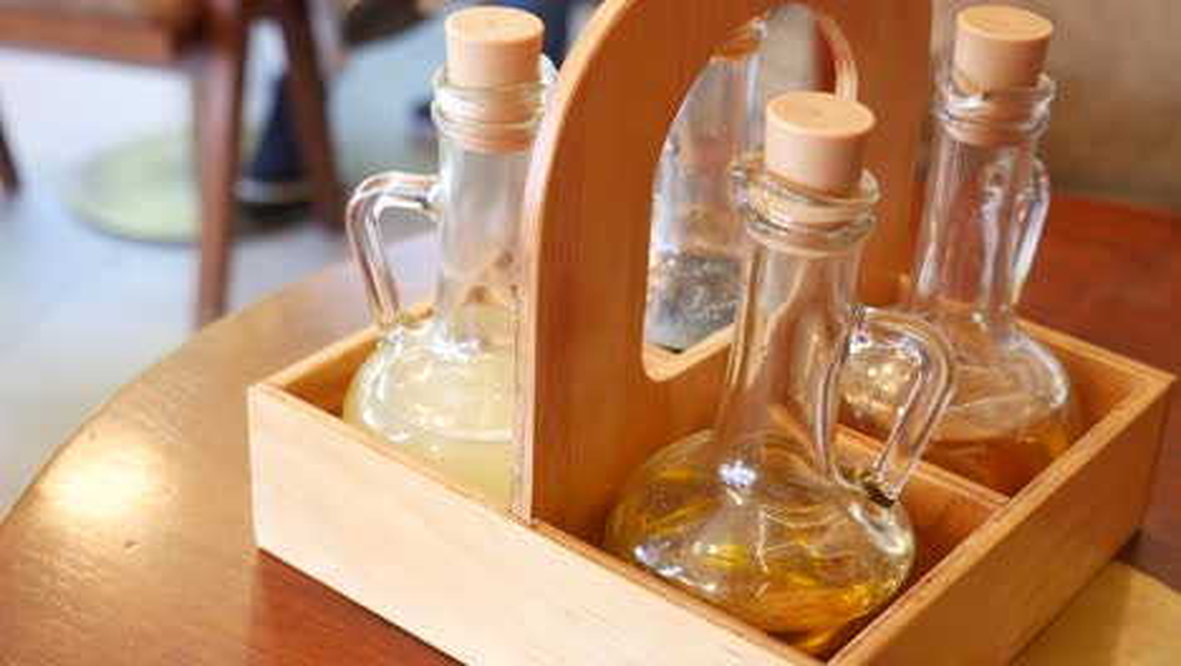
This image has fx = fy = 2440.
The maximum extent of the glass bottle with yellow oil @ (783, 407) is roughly 15.5cm.
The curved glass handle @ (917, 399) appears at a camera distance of 71.6cm.
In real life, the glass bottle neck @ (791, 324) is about 8.3cm long.
